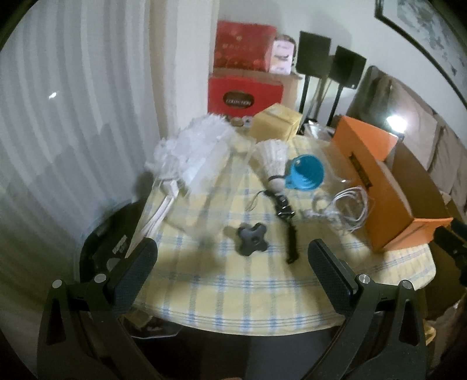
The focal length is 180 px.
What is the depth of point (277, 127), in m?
0.332
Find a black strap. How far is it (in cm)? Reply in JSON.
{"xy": [292, 242], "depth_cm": 22.4}
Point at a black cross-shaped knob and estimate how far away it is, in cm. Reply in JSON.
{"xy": [252, 239], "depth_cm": 21.0}
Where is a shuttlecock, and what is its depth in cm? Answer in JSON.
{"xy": [270, 156], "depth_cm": 28.7}
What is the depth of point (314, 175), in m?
0.299
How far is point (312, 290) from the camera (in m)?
0.181
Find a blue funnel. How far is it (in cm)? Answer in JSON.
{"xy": [305, 172], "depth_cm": 31.5}
